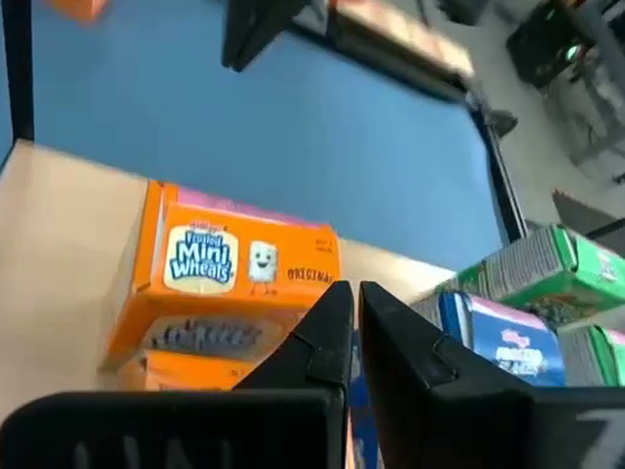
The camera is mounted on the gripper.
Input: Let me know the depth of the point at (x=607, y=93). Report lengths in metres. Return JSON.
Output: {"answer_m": 3.214}
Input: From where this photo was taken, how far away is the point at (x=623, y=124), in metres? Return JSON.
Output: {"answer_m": 2.887}
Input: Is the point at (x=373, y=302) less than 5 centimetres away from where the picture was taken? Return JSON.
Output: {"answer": false}
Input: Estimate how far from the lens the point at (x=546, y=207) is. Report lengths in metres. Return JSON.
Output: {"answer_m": 2.477}
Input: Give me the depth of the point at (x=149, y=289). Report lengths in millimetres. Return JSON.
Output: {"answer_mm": 126}
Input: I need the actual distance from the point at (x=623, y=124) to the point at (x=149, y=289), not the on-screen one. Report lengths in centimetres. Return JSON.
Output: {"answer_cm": 362.6}
